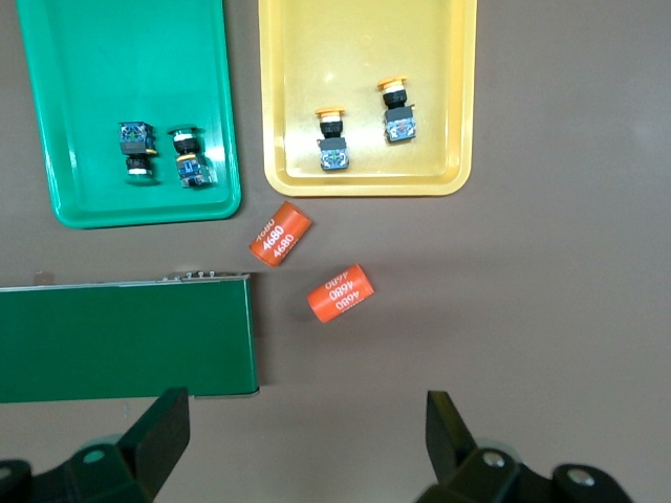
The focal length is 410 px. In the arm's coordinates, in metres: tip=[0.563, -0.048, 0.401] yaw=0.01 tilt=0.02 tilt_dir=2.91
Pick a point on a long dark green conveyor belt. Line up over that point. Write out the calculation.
Long dark green conveyor belt: pixel (126, 335)
Spot straight below the gripper: (333, 264)
Error right in the image ≈ -0.260 m
Error up in the image ≈ -0.078 m
Image right, in the arm's axes = (cos(yaw), sin(yaw)) = (cos(0.01), sin(0.01)) = (1.000, 0.010)
Image up, in the arm's axes = (-sin(yaw), cos(yaw)) = (-0.010, 1.000)
Move = error right × image right + error up × image up = -0.260 × (1.000, 0.010) + (-0.078) × (-0.010, 1.000) = (-0.259, -0.081) m
Goal = tip + move = (0.563, -0.048) + (-0.259, -0.081) = (0.304, -0.129) m
Distance to move = √((-0.259)² + (-0.081)²) = 0.271 m
Lined up already (within 0.02 m)? 0.271 ≥ 0.02, so no
